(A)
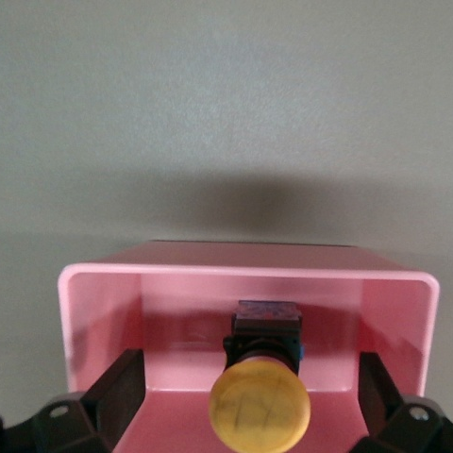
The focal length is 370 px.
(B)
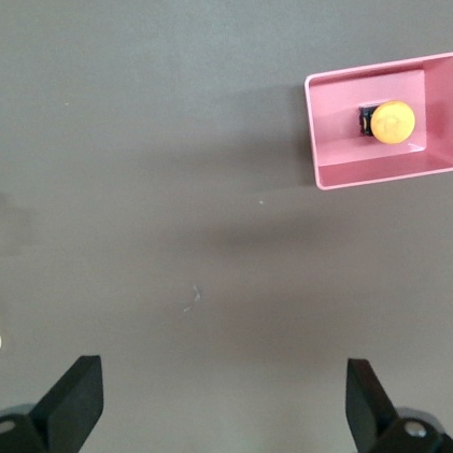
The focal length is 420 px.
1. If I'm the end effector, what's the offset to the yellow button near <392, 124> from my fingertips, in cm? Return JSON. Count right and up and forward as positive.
{"right_cm": 13.7, "up_cm": 11.9, "forward_cm": 22.6}
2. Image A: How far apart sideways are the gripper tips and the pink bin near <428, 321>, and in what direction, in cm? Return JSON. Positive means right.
{"right_cm": 7.1}
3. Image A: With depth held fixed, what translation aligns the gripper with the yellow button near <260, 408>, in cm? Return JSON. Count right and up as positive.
{"right_cm": 0.4, "up_cm": -0.2}
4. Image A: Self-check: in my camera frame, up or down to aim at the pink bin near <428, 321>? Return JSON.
{"answer": "up"}
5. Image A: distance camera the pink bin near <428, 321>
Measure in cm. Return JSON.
{"answer_cm": 14.8}
